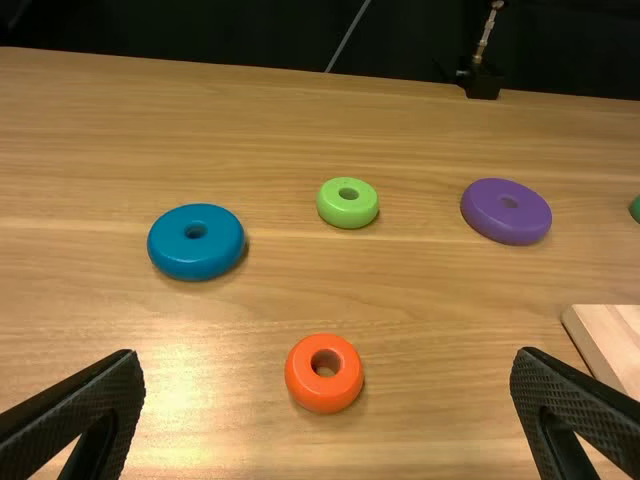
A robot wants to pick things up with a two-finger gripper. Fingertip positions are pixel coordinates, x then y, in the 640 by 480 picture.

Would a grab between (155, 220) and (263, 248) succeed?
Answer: Yes

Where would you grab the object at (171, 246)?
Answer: [[133, 256], [257, 238]]

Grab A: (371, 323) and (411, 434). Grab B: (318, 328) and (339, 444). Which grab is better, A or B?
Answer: B

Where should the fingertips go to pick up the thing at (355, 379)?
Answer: [[267, 368], [379, 394]]

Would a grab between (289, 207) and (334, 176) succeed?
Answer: No

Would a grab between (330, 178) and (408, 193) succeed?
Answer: No

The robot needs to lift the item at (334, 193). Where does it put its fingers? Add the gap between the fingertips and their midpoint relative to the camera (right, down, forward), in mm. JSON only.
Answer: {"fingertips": [[304, 201], [388, 216]], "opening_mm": 72, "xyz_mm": [19, -25, 334]}

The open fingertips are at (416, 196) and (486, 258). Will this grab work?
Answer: No

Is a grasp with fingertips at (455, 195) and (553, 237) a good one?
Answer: Yes

